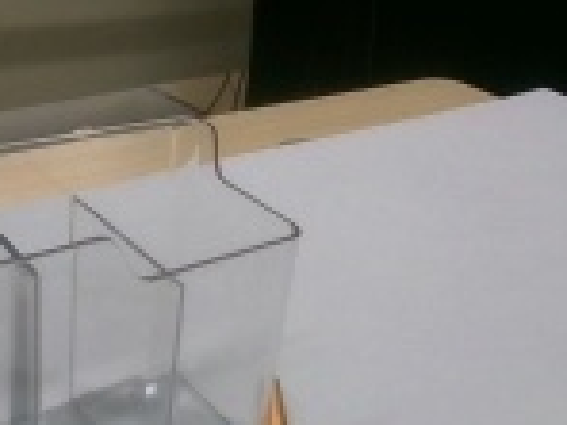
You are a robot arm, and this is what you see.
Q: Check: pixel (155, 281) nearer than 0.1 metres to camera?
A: Nope
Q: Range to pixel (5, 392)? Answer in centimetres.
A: 19.0
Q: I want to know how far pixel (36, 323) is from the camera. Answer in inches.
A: 7.4
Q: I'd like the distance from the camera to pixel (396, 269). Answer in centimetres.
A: 40.7
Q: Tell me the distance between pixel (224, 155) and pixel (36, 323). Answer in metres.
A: 0.369
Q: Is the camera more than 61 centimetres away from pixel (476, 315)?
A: Nope
